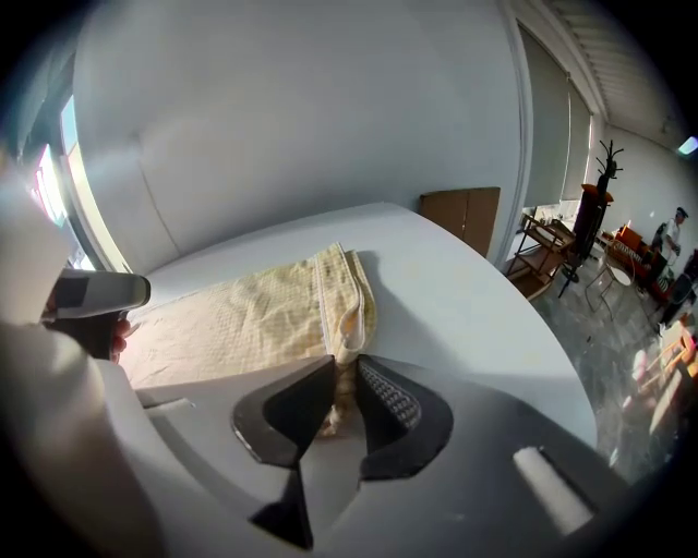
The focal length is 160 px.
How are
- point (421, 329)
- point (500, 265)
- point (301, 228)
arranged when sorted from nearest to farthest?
point (421, 329) < point (301, 228) < point (500, 265)

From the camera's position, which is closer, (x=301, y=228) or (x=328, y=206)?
(x=301, y=228)

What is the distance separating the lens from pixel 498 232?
2.906ft

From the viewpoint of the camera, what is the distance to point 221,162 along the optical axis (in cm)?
40.4

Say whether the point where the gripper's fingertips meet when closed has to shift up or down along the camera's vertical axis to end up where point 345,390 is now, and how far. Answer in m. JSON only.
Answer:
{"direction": "down", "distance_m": 0.026}

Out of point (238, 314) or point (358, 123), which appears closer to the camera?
point (238, 314)

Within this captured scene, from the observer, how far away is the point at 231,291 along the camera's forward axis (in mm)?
226

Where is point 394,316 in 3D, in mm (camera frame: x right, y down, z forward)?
(45, 39, 152)

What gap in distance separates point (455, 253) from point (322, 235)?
0.815ft

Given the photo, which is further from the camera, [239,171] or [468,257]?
[239,171]

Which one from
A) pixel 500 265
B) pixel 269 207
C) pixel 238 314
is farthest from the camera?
pixel 500 265

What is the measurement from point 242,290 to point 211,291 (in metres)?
0.08

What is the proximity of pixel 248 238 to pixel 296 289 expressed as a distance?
37.6 centimetres

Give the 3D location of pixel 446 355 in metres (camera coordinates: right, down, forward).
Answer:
(0.079, 0.064, 0.111)

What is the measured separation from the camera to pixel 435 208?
0.65 metres

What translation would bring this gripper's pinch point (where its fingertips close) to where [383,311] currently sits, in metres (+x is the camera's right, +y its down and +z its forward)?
(0.042, -0.018, 0.052)

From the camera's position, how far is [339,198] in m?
0.57

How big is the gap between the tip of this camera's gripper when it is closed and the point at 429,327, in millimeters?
85

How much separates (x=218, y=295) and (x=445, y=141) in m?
0.90

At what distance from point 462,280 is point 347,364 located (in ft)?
0.52

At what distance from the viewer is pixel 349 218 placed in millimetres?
393

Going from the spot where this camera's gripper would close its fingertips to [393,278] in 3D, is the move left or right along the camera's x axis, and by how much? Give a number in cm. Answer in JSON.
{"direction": "right", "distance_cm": 6.2}

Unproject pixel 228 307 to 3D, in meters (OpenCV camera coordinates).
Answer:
(-0.161, 0.044, 0.193)

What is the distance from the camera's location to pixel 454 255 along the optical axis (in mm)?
205

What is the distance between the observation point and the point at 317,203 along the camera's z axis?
0.56 m

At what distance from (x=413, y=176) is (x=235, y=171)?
66.2 cm

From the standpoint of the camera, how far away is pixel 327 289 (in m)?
0.16
